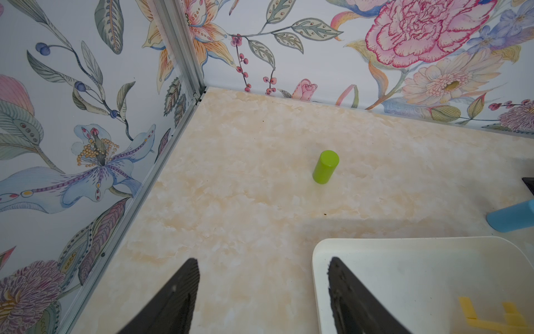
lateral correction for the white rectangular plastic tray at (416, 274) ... right
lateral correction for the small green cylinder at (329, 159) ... right
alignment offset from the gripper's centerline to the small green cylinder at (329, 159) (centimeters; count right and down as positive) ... [10.0, 3.8]
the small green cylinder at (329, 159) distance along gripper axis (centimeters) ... 19.8
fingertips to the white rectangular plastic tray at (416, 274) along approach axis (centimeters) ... 10.3
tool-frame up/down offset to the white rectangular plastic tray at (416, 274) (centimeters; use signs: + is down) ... 15.8
